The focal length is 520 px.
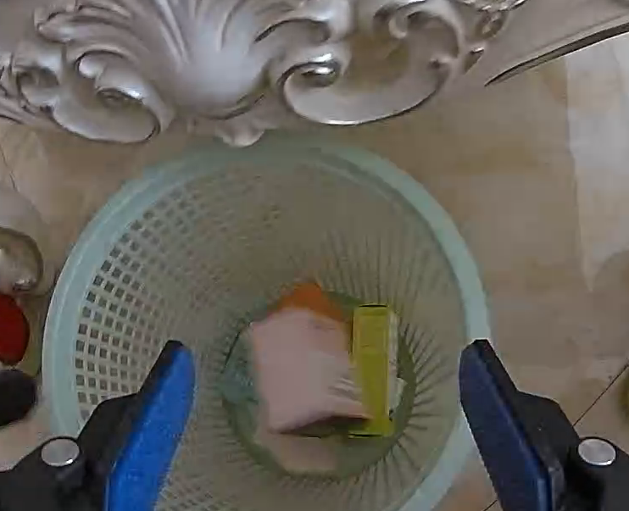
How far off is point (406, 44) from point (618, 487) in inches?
6.87

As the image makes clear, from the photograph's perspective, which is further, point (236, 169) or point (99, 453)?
point (236, 169)

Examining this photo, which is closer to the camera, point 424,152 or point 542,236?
point 542,236

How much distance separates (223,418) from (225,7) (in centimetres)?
34.1

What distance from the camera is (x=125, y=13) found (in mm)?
171

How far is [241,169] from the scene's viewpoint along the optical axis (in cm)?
31.9

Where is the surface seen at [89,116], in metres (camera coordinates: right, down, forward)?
(-0.118, -0.070, 0.245)

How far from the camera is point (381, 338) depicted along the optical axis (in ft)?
1.248

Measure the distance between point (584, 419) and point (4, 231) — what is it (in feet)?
1.944

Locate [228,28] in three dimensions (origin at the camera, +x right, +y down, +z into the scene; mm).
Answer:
(-33, -85, 181)

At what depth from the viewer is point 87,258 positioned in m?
0.305

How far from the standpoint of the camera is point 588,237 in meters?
0.467

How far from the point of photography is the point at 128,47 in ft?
0.626

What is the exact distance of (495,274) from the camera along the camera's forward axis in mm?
473

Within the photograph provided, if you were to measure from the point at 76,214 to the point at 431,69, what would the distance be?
52.8 centimetres

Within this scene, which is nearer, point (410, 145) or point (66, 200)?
point (410, 145)

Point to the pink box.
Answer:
(301, 368)

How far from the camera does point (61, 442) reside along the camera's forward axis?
79 millimetres
